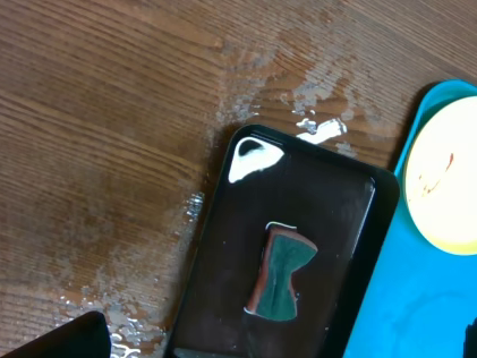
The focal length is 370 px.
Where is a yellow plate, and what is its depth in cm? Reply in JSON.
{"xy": [471, 169], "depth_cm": 45.0}
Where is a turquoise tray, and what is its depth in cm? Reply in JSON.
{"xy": [434, 288], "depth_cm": 46.6}
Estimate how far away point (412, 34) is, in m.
0.407
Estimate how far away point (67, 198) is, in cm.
34.3
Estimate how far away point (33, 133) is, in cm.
32.8
